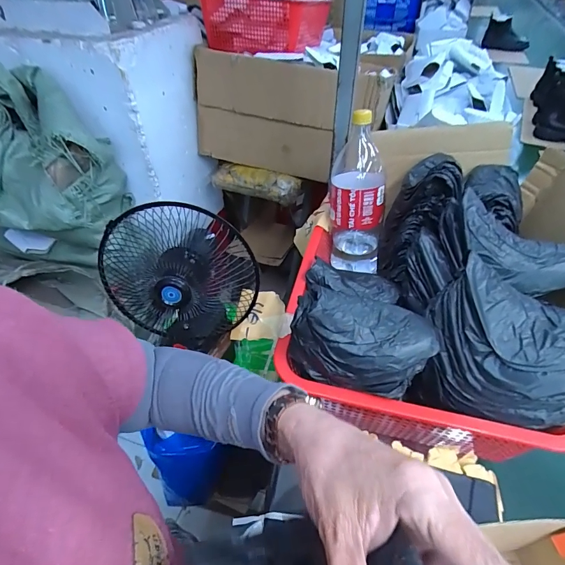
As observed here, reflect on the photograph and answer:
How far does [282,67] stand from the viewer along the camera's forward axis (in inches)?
41.37

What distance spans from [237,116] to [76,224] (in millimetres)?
598

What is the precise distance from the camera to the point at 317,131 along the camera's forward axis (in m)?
1.162

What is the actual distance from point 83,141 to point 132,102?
0.174 meters

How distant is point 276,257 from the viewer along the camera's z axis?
1.464 m

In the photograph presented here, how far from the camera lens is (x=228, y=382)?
0.288 metres

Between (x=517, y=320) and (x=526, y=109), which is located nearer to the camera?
(x=517, y=320)

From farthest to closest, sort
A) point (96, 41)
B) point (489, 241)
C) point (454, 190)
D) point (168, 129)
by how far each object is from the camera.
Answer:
point (168, 129), point (96, 41), point (454, 190), point (489, 241)

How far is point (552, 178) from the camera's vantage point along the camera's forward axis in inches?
23.74

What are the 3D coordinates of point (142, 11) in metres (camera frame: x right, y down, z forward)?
(-0.413, -0.799, 1.087)

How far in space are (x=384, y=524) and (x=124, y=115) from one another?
44.15 inches

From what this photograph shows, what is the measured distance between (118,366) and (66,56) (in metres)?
1.031

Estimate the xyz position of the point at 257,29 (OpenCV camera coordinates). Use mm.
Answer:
(-82, -851, 1236)

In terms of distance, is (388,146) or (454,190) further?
(388,146)

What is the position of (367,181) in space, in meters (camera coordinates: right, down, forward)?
(0.153, -0.182, 0.661)

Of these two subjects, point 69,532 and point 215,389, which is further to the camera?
point 215,389

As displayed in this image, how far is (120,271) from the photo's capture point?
51.4 cm

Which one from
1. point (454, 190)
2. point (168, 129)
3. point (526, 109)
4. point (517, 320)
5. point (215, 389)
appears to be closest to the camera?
point (215, 389)

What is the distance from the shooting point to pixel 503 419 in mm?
405

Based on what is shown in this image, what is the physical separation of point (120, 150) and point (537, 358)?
3.661ft

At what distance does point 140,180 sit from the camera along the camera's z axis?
1.158 m

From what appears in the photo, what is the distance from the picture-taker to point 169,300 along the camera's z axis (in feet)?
1.556

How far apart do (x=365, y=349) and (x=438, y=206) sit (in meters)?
0.270
